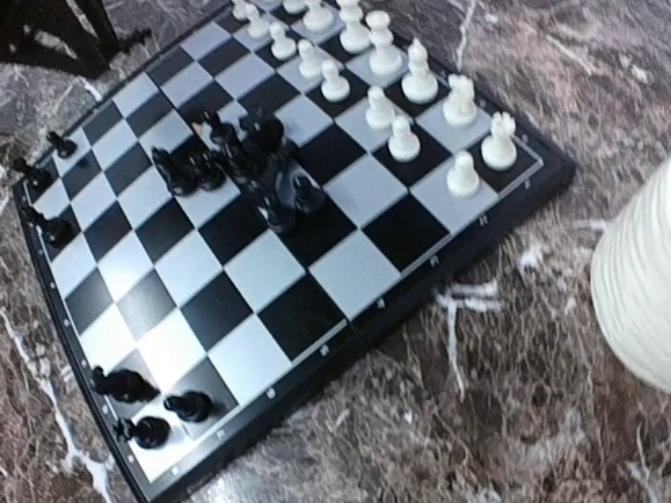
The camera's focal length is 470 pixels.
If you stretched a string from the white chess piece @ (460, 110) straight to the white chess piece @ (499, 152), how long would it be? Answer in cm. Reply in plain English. Straight-line distance, the white chess piece @ (460, 110) to the white chess piece @ (499, 152): 3.2 centimeters.
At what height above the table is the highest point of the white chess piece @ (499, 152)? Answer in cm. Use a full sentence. The top of the white chess piece @ (499, 152) is 4.5 centimeters above the table.
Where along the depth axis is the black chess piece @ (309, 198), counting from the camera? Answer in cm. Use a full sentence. From the viewpoint of this photo, the black chess piece @ (309, 198) is 22.6 centimeters away.
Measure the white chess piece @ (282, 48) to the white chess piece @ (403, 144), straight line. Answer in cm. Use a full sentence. The direct distance between the white chess piece @ (282, 48) and the white chess piece @ (403, 144) works out to 11.5 centimeters.
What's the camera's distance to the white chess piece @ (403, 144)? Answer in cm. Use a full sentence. From where the picture was taken, the white chess piece @ (403, 144) is about 22.5 centimeters away.
